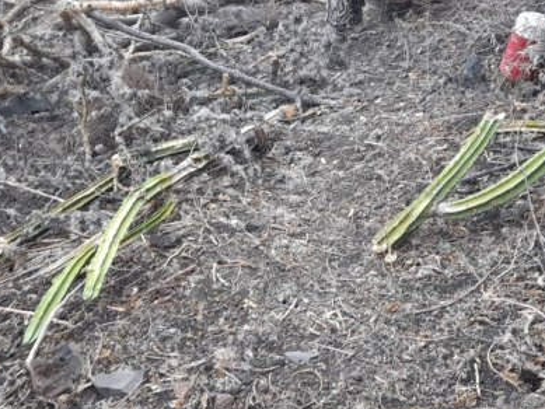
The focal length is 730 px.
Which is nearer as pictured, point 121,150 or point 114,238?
point 114,238

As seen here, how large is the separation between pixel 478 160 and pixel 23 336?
2036mm

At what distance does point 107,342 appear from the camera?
2690mm

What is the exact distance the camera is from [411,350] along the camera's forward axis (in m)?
2.42

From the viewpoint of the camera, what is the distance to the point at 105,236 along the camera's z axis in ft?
9.66

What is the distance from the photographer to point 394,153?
3542 millimetres

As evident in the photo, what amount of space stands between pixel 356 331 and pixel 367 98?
6.42 ft

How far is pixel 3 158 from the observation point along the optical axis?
3.93 m

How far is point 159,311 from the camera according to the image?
2.79m

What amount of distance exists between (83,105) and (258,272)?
1.48 meters

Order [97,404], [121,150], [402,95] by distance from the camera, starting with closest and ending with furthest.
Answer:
[97,404]
[121,150]
[402,95]

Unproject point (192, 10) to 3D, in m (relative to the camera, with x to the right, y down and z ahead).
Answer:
(-0.57, -1.40, 5.25)

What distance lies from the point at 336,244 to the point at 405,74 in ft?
5.60

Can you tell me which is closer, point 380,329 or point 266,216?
point 380,329

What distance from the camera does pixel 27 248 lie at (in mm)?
3264

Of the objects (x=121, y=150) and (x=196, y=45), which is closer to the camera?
(x=121, y=150)

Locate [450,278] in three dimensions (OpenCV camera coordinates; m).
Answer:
(0.65, 0.27, 2.70)

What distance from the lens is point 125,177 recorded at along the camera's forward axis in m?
3.58

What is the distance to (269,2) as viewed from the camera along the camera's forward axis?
17.9 feet

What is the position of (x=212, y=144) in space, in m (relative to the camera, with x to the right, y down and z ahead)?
(-0.29, -0.29, 3.52)

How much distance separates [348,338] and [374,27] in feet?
9.82

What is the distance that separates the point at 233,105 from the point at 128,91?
72 centimetres

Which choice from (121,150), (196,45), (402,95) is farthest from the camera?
(196,45)
